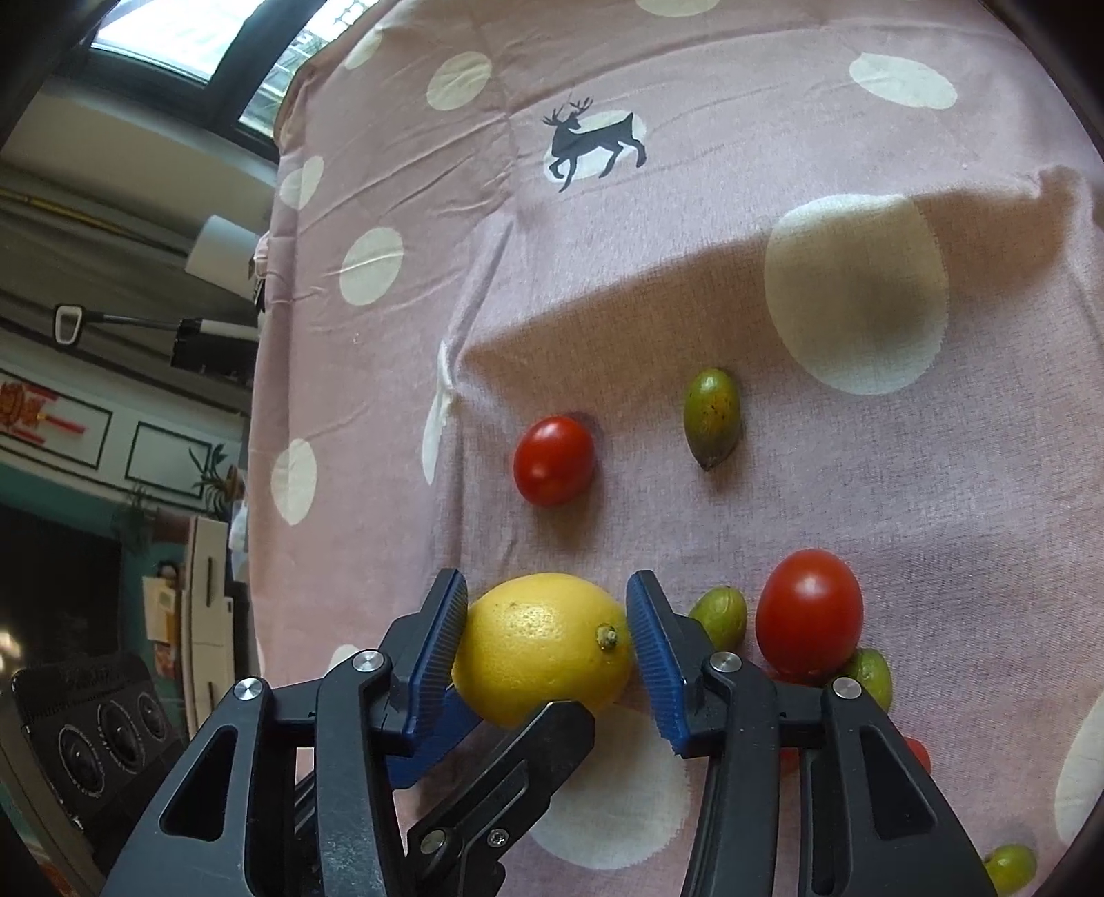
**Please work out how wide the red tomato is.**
approx. 3.0cm

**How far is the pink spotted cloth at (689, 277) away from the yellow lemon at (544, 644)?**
approx. 11.9cm

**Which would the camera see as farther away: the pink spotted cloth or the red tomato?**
the red tomato

